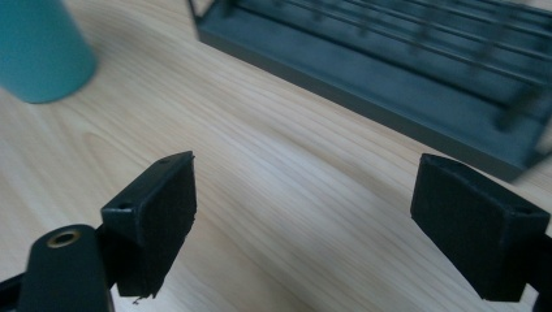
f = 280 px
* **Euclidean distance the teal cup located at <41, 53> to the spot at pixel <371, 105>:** 20.5 centimeters.
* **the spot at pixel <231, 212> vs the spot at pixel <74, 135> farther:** The spot at pixel <74, 135>.
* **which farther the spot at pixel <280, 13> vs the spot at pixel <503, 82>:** The spot at pixel <280, 13>.
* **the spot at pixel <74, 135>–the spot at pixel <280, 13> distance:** 16.1 centimeters.
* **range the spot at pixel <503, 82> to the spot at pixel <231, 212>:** 16.4 centimeters.
